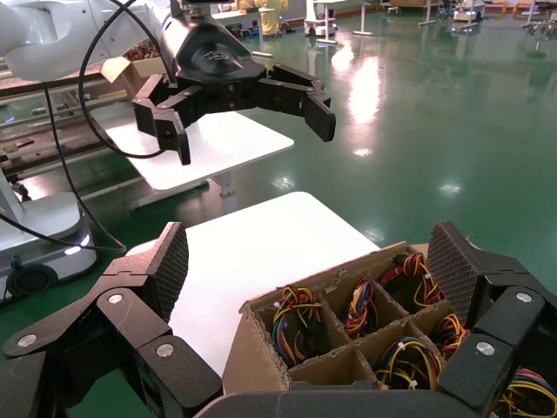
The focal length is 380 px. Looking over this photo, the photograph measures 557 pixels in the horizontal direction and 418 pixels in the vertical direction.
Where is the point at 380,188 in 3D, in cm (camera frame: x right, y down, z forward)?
(64.3, -12.8, 238.2)

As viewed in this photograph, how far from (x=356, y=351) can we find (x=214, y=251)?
581 millimetres

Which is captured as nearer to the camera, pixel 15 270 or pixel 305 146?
pixel 15 270

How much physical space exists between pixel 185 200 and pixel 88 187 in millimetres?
720

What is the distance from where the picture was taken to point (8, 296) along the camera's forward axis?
168.4cm

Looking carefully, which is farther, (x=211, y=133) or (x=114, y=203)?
(x=114, y=203)

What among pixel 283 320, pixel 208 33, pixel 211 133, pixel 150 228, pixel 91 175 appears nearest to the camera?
pixel 208 33

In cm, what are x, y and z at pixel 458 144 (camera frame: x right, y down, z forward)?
(134.7, -47.9, 282.3)

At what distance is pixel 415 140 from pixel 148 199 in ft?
6.62

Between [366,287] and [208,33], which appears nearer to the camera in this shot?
[208,33]

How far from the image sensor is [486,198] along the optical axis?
223.1cm

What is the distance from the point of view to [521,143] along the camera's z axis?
9.193 ft

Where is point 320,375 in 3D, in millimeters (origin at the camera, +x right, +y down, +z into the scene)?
(47, 185, 417)

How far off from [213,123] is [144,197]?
0.86 meters

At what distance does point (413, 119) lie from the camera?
3272 millimetres

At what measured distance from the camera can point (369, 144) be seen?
2.90 metres

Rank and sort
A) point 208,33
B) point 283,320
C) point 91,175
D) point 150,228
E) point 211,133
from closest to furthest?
point 208,33 < point 283,320 < point 211,133 < point 150,228 < point 91,175

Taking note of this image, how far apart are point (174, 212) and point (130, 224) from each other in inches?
9.76

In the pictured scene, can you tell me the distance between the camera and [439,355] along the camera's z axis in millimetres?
398

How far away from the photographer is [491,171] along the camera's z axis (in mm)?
2486

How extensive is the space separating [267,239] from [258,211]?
0.493 feet

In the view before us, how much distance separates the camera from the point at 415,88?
13.091 ft

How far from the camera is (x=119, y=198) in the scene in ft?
7.78
